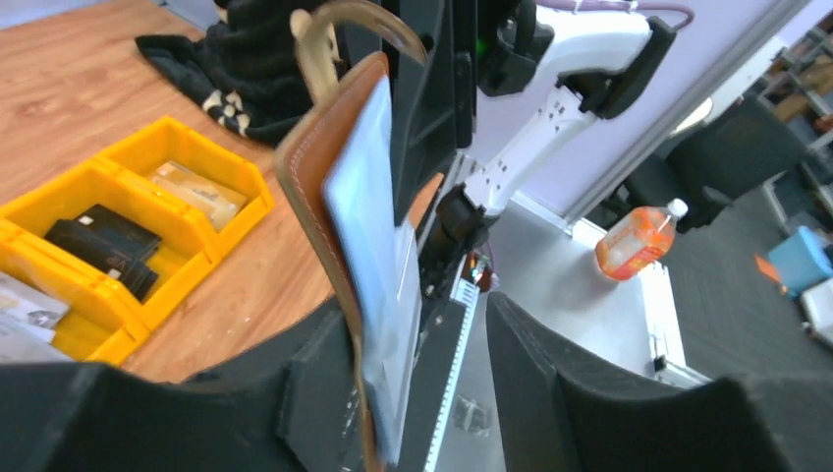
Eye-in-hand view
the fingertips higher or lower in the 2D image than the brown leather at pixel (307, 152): Lower.
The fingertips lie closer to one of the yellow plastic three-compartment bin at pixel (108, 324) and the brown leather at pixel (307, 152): the brown leather.
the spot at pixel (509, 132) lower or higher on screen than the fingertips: Higher.
